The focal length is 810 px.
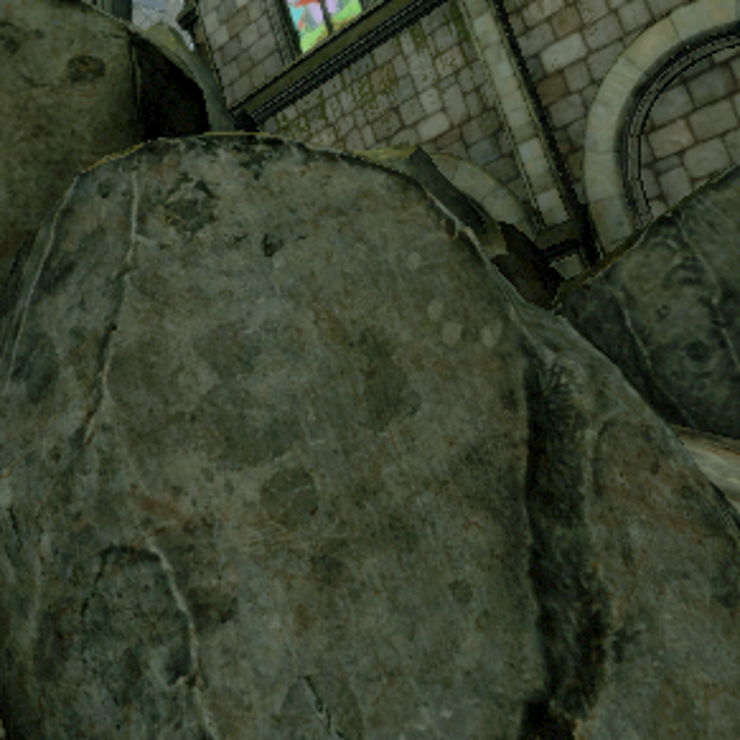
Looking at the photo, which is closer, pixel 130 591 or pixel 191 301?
pixel 130 591

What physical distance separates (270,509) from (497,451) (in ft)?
2.06

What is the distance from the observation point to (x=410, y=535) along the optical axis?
2.05 m

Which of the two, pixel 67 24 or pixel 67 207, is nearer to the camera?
pixel 67 207

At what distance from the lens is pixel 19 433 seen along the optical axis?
2009mm

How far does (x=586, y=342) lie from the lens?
2.53 metres

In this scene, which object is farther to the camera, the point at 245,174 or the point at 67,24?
the point at 67,24

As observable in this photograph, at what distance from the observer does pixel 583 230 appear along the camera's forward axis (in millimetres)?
11679

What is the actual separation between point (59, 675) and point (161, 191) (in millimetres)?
1201

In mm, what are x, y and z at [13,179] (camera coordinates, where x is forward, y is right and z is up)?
(2388, -1127, 603)

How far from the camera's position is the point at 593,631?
2.15m

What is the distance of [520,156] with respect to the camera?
12165 millimetres

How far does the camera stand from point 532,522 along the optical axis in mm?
2213

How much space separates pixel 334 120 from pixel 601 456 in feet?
42.7

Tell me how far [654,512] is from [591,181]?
10.3m

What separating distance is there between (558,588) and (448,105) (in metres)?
11.9

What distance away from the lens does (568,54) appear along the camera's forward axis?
38.9 feet

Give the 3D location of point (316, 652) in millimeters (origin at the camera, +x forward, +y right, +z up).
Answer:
(1890, -132, -609)

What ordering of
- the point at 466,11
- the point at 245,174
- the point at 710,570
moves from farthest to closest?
the point at 466,11, the point at 710,570, the point at 245,174

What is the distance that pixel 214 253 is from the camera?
2.04 metres

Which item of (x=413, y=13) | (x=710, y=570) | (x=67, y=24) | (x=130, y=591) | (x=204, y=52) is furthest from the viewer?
(x=204, y=52)

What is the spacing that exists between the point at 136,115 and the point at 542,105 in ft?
35.0

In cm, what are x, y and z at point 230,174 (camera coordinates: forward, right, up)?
(212, -38, 53)
